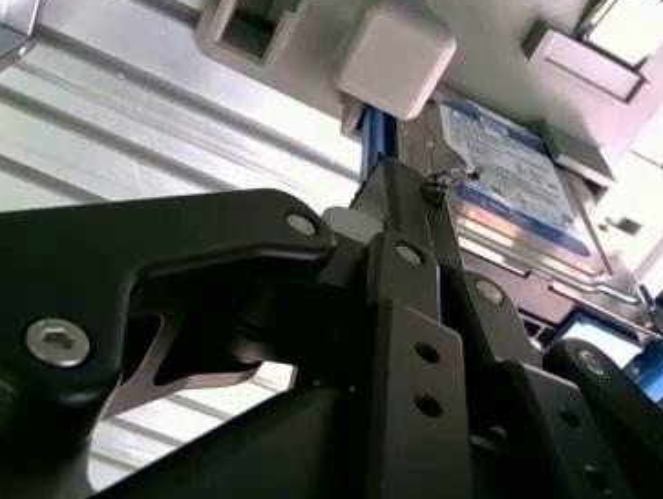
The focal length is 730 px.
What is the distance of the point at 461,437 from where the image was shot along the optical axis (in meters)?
0.081

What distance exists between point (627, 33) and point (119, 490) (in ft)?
1.059

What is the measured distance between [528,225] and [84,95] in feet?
0.781

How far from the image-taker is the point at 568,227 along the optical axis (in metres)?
0.273

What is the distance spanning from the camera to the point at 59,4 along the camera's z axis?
347 millimetres

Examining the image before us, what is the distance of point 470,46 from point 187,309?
0.272 meters

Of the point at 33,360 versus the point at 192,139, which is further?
the point at 192,139

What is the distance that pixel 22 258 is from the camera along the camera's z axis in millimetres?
82

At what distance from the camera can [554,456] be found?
0.275 ft

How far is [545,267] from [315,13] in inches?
6.81

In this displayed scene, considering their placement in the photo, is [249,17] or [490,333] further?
[249,17]

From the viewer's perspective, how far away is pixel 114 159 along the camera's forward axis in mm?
389

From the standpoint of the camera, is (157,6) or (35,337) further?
(157,6)

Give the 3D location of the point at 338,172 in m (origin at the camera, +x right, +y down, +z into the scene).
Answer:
(0.004, -0.041, 0.386)

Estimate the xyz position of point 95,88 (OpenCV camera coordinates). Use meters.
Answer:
(-0.120, -0.082, 0.369)

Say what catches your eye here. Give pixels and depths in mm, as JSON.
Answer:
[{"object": "disk", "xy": [514, 181], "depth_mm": 286}]

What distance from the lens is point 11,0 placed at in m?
0.336

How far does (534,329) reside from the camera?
24.0cm
